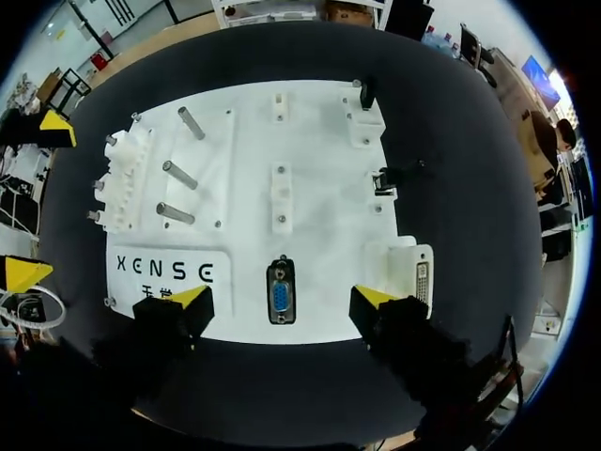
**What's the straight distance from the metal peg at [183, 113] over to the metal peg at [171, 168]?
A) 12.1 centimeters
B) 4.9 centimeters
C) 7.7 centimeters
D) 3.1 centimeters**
B

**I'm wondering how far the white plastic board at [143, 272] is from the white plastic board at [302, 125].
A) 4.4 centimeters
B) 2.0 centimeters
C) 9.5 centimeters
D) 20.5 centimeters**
D

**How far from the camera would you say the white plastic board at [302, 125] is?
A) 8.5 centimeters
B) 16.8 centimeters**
B

